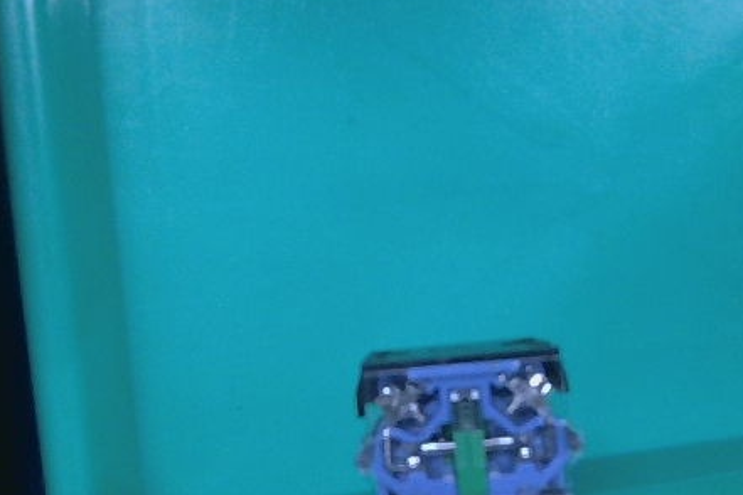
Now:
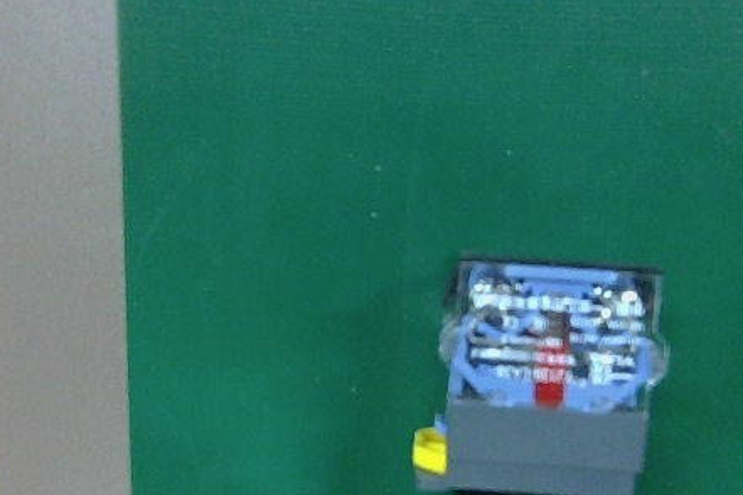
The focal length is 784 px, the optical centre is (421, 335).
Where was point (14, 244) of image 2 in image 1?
out of view
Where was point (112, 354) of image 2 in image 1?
out of view
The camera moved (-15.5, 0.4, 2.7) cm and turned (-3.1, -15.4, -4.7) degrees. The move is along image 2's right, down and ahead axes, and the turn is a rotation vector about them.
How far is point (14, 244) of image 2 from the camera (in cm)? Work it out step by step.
Same point in image 1: out of view, so can't triangulate
Depth: about 22.1 cm
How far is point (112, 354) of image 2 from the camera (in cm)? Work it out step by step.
Same point in image 1: out of view, so can't triangulate
Depth: about 22.6 cm
